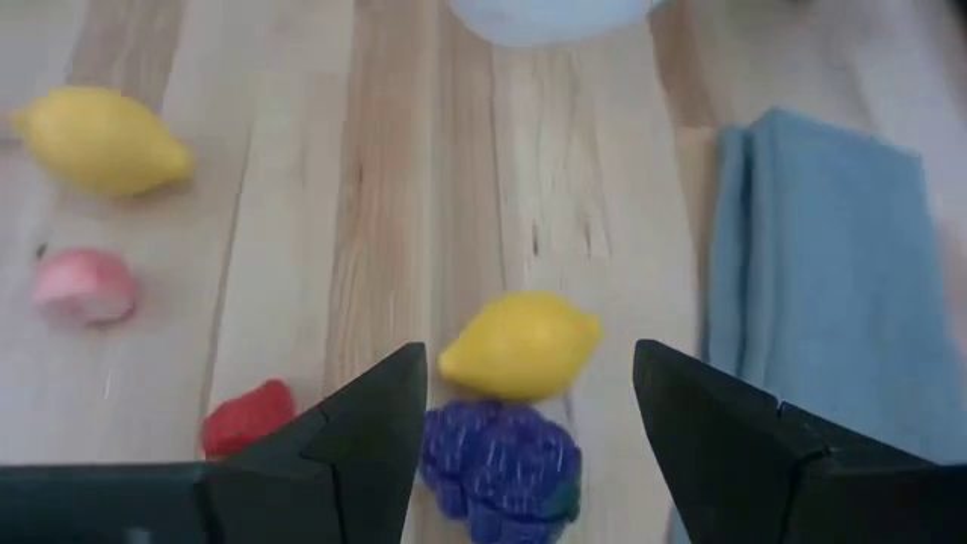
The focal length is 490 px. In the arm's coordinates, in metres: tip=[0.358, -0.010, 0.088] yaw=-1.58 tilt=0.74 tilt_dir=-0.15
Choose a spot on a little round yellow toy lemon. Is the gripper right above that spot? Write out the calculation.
Little round yellow toy lemon: pixel (519, 354)
Where the gripper would land: (489, 400)
Offset right in the image ≈ 0.010 m
Offset up in the image ≈ 0.016 m
Image right, in the arm's axes = (cos(yaw), sin(yaw)) = (cos(-1.58), sin(-1.58)) = (-0.009, -1.000)
Image up, in the arm's axes = (-sin(yaw), cos(yaw)) = (1.000, -0.009)
Move = offset right × image right + offset up × image up = 0.010 × (-0.009, -1.000) + 0.016 × (1.000, -0.009) = (0.016, -0.010) m
Target = tip + move = (0.358, -0.010) + (0.016, -0.010) = (0.374, -0.020) m
Length of the move = √(0.016² + (-0.010)²) = 0.019 m
Lined up (within 0.02 m)? 0.019 < 0.02, so yes
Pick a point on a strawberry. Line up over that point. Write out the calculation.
Strawberry: pixel (250, 416)
Where the gripper would land: (489, 400)
Offset right in the image ≈ -0.084 m
Offset up in the image ≈ -0.007 m
Image right, in the arm's axes = (cos(yaw), sin(yaw)) = (cos(-1.58), sin(-1.58)) = (-0.009, -1.000)
Image up, in the arm's axes = (-sin(yaw), cos(yaw)) = (1.000, -0.009)
Move = offset right × image right + offset up × image up = -0.084 × (-0.009, -1.000) + (-0.007) × (1.000, -0.009) = (-0.006, 0.084) m
Target = tip + move = (0.358, -0.010) + (-0.006, 0.084) = (0.352, 0.074) m
Length of the move = √((-0.006)² + 0.084²) = 0.084 m
Already lined up (within 0.02 m)? 0.084 ≥ 0.02, so no
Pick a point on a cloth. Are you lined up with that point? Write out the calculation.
Cloth: pixel (827, 327)
Where the gripper would land: (489, 400)
Offset right in the image ≈ 0.151 m
Offset up in the image ≈ 0.034 m
Image right, in the arm's axes = (cos(yaw), sin(yaw)) = (cos(-1.58), sin(-1.58)) = (-0.009, -1.000)
Image up, in the arm's axes = (-sin(yaw), cos(yaw)) = (1.000, -0.009)
Move = offset right × image right + offset up × image up = 0.151 × (-0.009, -1.000) + 0.034 × (1.000, -0.009) = (0.033, -0.151) m
Target = tip + move = (0.358, -0.010) + (0.033, -0.151) = (0.391, -0.161) m
Length of the move = √(0.033² + (-0.151)²) = 0.155 m
Lined up (within 0.02 m)? 0.155 ≥ 0.02, so no
